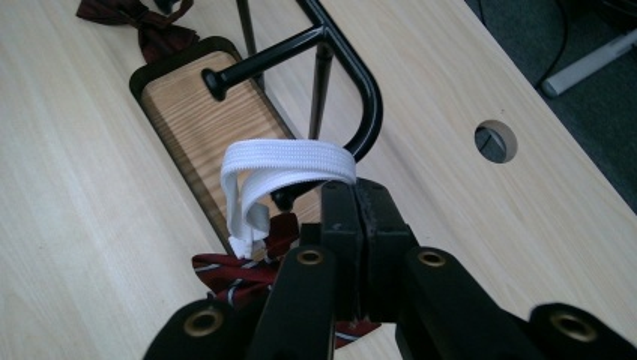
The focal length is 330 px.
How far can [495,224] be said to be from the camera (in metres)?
0.323

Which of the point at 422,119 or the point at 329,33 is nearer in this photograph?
the point at 329,33

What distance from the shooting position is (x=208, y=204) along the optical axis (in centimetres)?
28.3

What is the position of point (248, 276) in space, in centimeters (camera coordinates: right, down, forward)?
(-5.4, 7.5, 25.2)

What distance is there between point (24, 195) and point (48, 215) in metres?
0.027

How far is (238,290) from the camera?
0.254 meters

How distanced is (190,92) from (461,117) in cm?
27.8

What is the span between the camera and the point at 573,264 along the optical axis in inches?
12.68

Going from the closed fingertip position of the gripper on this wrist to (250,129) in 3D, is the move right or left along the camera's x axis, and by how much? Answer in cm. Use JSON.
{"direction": "left", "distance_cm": 7.2}

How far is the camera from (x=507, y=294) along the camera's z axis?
30.7cm

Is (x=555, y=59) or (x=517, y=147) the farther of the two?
(x=555, y=59)

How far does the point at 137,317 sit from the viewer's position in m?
0.262

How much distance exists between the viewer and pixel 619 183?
1218 mm

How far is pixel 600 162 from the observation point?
123.0cm

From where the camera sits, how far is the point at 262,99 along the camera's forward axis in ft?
1.022

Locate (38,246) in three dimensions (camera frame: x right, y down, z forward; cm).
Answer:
(-22.9, 5.5, 26.5)

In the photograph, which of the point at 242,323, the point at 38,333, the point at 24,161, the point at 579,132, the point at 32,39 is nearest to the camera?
the point at 242,323

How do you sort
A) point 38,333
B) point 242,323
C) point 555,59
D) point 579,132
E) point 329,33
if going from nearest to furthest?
1. point 242,323
2. point 329,33
3. point 38,333
4. point 579,132
5. point 555,59

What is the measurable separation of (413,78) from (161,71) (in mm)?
254

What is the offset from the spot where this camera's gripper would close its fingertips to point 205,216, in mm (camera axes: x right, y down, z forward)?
(-109, 26, 176)

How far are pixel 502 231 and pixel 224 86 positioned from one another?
1.019 feet

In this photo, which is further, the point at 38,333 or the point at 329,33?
the point at 38,333

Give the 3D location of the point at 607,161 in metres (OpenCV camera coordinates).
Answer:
(1.104, -0.071, 1.236)

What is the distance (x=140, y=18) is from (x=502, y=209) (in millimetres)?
400

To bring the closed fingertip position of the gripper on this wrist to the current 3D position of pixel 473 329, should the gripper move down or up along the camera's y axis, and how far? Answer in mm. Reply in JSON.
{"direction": "down", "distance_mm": 17}

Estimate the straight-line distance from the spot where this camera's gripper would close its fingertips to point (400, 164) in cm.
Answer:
22.7

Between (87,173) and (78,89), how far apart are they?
8.4 cm
